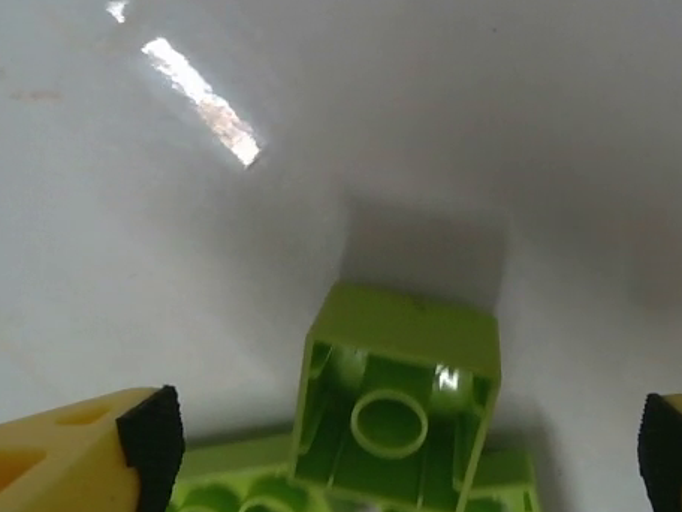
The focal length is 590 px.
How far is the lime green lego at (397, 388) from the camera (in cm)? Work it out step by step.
Real span ≈ 3.7 cm
Edges: (375, 502), (416, 297)
Span in the image = √((416 − 375)² + (502 − 297)²) = 209 px
Distance = focal length × real span ÷ span in the image = 590 × 3.7 ÷ 209 = 10.4 cm
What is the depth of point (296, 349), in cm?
12.1
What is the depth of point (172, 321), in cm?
12.3
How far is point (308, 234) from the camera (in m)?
0.113
